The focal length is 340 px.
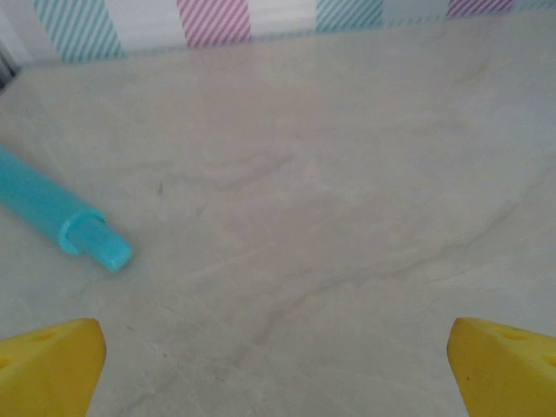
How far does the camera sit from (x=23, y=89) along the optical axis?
0.402m

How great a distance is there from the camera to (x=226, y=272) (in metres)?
0.205

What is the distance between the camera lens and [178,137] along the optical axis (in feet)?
0.996

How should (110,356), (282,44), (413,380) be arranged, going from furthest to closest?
(282,44)
(110,356)
(413,380)

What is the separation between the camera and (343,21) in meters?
0.452

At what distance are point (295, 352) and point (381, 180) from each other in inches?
5.38

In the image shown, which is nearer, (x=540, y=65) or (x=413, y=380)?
(x=413, y=380)

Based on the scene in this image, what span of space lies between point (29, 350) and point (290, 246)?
15.4 centimetres

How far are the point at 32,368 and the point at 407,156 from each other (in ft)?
0.833

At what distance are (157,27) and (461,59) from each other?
0.369 metres

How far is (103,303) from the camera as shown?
19.9cm

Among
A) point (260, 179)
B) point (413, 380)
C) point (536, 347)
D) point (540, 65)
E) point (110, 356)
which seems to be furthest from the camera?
point (540, 65)

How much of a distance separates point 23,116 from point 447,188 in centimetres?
41.1

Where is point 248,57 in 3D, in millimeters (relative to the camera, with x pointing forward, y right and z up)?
(401, -30, 179)

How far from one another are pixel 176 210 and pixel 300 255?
0.316 ft

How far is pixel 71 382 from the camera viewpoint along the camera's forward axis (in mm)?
84

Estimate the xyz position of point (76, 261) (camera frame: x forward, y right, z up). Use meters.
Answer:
(0.220, -0.128, -0.034)

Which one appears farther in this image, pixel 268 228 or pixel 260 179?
pixel 260 179

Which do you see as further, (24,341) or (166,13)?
(166,13)

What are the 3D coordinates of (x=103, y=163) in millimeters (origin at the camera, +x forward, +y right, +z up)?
(288, -144, 39)

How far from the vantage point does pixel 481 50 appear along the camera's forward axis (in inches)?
14.27

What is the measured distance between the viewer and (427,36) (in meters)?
0.396

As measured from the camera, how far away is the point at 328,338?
0.174 meters
